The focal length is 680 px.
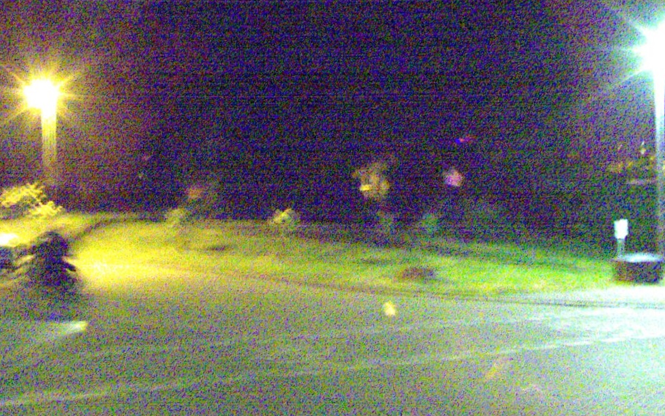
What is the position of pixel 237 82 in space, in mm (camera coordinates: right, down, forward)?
(-4477, -5640, 31373)

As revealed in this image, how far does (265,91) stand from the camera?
3210cm

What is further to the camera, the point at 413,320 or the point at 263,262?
the point at 263,262

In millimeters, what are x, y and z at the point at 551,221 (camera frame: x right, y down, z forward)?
(10064, 645, 32833)

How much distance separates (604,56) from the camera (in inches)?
1413

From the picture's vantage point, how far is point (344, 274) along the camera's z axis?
17173 mm

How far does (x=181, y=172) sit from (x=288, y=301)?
22.1 metres

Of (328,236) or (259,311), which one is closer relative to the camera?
(259,311)

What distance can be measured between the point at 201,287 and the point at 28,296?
13.3 ft

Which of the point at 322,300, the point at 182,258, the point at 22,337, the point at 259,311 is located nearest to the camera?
the point at 22,337

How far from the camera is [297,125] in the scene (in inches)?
1249

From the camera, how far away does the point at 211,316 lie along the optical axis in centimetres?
1035

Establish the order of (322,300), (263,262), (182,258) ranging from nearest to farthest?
1. (322,300)
2. (263,262)
3. (182,258)

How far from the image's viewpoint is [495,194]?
34.8 m

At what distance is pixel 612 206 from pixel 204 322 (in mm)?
24551

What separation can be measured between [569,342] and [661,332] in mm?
1735

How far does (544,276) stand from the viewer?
17217 mm

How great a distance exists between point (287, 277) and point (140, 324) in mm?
8313

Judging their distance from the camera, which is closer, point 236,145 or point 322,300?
point 322,300

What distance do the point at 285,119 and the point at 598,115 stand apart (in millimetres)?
14126

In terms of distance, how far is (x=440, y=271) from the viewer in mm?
16426

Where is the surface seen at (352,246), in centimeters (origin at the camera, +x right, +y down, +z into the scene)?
(62, 126, 2310)

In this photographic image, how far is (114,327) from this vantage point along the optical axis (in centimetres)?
896
